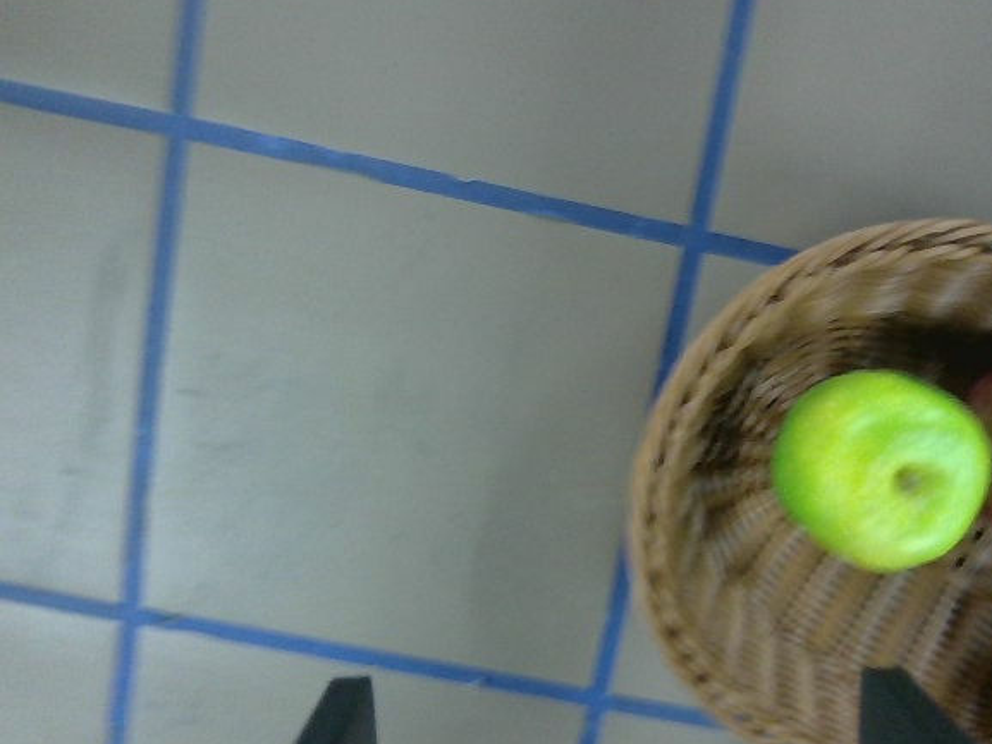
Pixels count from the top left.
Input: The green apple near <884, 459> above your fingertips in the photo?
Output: Yes.
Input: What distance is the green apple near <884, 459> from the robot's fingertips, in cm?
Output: About 18.5 centimetres straight-line.
